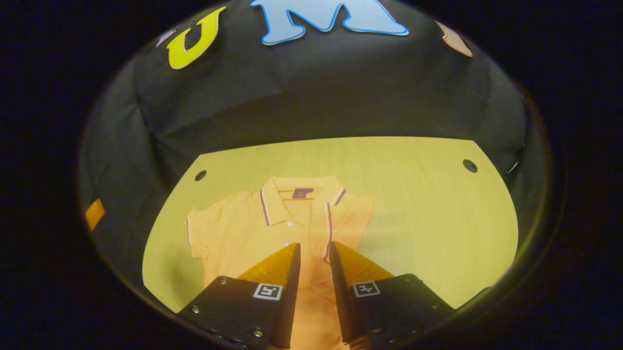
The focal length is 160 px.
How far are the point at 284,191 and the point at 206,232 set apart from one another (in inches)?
8.46

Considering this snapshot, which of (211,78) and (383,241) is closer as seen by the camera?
(383,241)

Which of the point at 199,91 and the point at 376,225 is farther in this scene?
the point at 199,91

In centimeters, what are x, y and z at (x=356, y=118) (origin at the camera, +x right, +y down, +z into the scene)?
(12.8, -19.7, 40.9)

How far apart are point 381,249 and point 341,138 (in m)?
0.374

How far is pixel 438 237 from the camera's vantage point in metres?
0.190

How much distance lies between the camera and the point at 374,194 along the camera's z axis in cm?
29.7

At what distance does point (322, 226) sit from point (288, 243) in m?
0.069

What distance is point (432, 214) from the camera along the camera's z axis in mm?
228

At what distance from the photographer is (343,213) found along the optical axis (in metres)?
0.275

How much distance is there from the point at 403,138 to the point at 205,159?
736 mm

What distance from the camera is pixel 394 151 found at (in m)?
0.380

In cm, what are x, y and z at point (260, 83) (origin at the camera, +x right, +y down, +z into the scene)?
(-14.9, -31.0, 35.0)

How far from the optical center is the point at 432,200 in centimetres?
24.9

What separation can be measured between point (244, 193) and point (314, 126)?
0.297 m

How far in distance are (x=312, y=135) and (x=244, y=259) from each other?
1.394 ft

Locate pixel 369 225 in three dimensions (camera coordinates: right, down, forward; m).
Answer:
(0.101, 0.093, 0.250)

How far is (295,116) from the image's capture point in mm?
431

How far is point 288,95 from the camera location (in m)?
0.377

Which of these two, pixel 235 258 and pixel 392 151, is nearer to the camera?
pixel 235 258

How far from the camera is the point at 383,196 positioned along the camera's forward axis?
290 millimetres
